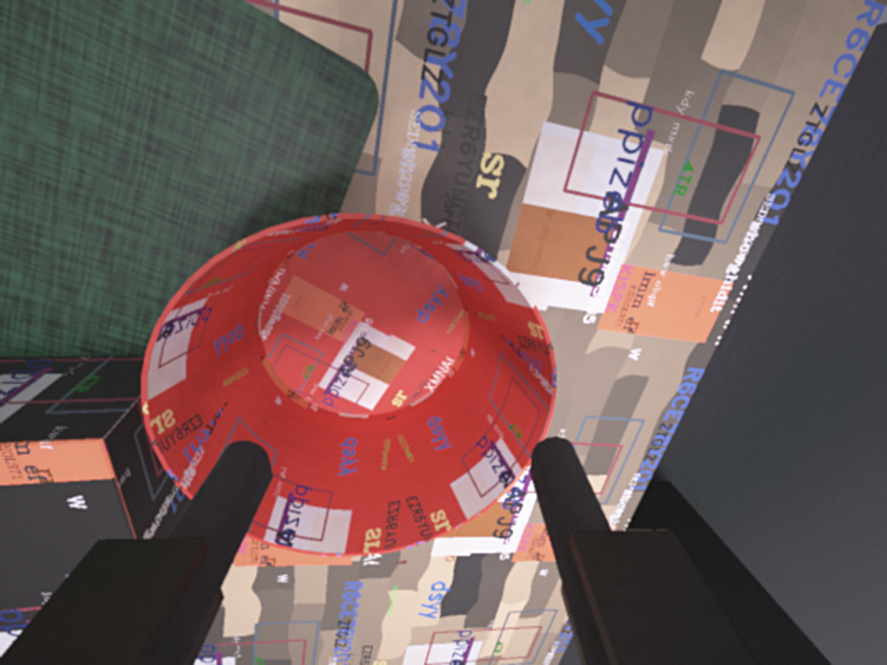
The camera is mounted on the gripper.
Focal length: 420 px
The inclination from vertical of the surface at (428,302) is 90°.
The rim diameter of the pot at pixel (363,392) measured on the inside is 5.6 in.
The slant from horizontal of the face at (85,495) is 0°.
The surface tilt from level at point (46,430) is 90°.
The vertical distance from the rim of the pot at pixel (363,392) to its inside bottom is 3.0 in.
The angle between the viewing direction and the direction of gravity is 27°.
